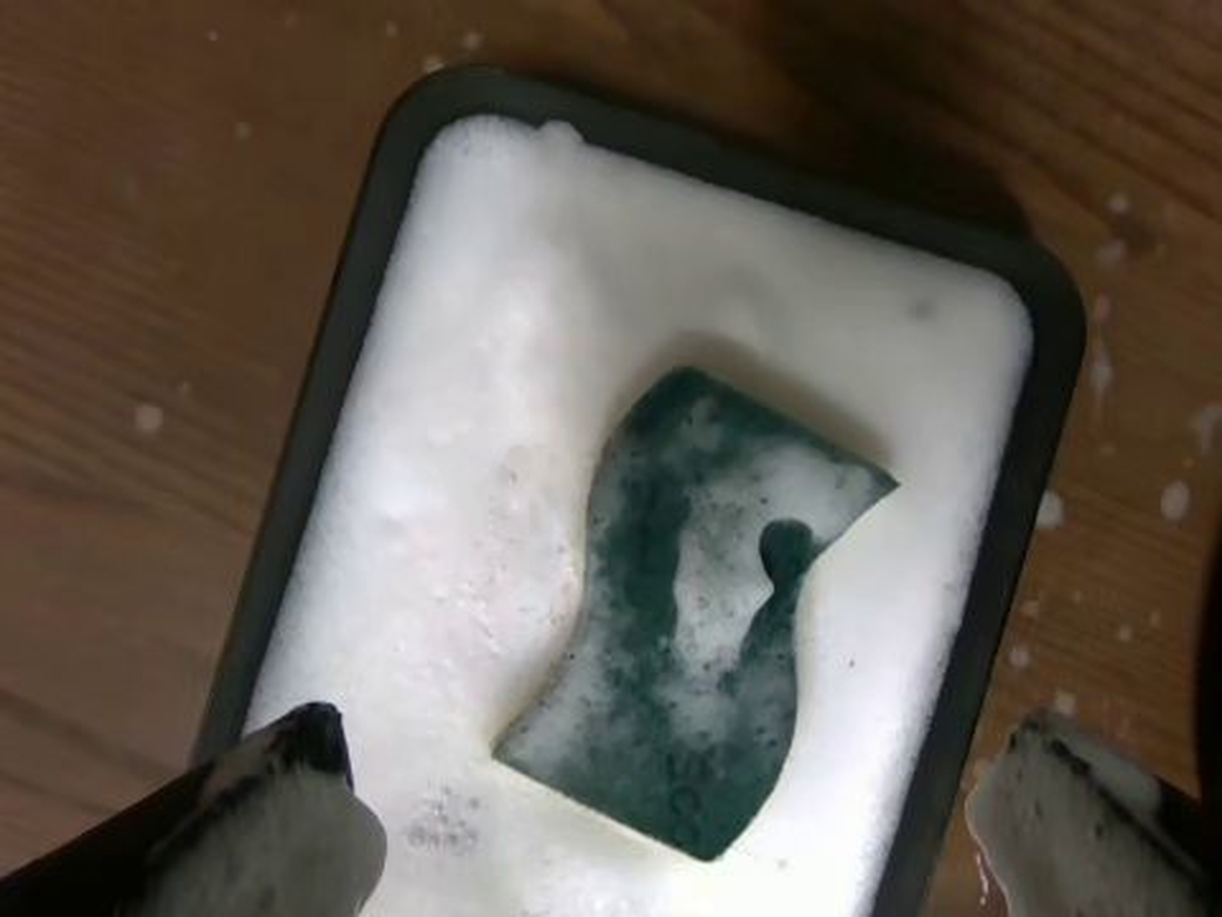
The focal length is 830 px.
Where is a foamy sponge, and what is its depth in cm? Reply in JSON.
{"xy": [686, 612], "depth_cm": 21.3}
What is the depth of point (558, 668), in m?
0.215
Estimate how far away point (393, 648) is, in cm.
21.9
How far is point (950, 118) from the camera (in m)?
0.250
